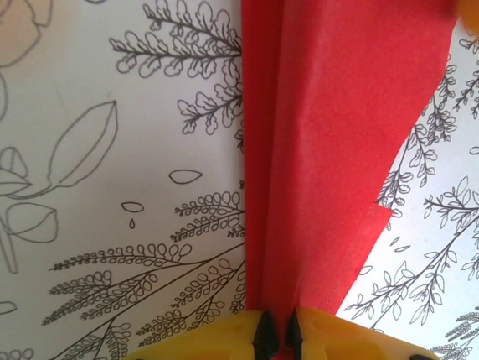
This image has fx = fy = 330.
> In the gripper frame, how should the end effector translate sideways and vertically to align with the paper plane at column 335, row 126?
1.4 cm to the right, then 5.4 cm up
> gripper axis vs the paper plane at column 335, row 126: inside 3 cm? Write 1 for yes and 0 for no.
0
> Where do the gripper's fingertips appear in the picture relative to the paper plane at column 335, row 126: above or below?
below
